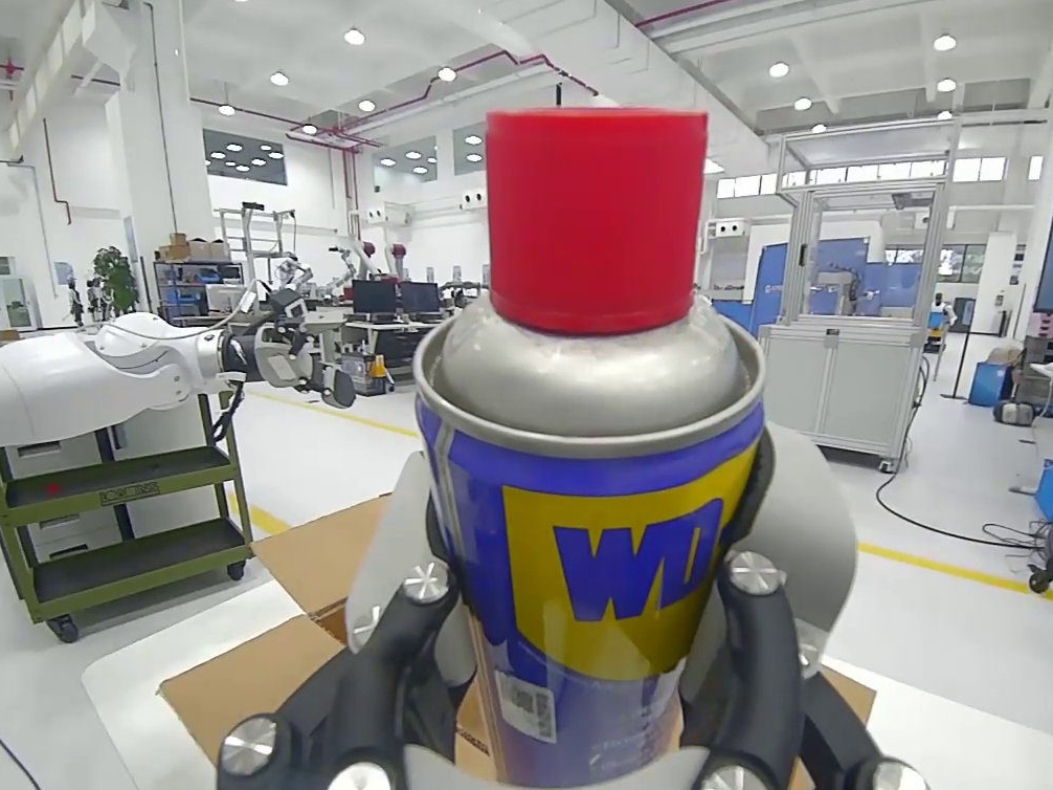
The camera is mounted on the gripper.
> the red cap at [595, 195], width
31 millimetres
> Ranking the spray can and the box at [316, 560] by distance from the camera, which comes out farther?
the box
